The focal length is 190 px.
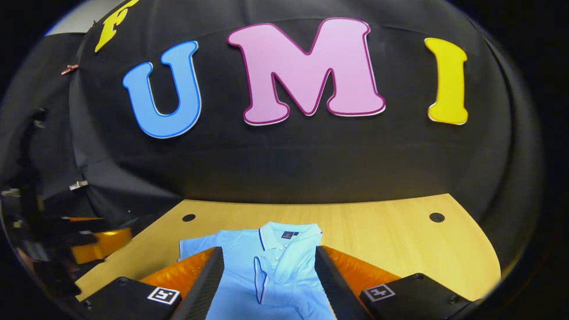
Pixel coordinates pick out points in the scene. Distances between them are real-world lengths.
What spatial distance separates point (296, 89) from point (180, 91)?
1.148 ft

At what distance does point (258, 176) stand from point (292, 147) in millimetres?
161

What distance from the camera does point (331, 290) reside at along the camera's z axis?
0.091 meters

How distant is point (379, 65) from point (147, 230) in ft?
3.060

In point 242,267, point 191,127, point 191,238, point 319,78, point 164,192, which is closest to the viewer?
point 242,267

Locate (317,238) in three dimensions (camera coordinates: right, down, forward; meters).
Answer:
(0.093, 0.232, 0.447)

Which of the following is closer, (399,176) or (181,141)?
(399,176)

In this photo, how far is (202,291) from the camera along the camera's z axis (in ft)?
0.246

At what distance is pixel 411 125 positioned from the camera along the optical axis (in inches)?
16.59

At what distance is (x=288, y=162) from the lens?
54.8cm

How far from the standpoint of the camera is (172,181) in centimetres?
66.9

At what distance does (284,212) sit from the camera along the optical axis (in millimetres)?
590

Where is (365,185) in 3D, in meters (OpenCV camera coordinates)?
(0.256, 0.086, 0.541)

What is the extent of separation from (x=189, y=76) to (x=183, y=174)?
0.416 meters

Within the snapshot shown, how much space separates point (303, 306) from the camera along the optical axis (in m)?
0.237

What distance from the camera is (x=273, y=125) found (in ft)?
1.635

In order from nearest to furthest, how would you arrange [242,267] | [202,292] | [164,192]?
1. [202,292]
2. [242,267]
3. [164,192]

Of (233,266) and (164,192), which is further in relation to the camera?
(164,192)

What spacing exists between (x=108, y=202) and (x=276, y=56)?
95.5cm

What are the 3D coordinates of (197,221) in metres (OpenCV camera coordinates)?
(-0.299, 0.242, 0.563)

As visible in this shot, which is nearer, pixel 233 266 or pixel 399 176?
pixel 233 266

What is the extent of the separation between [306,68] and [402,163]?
0.403 meters

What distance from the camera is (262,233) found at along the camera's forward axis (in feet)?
1.600
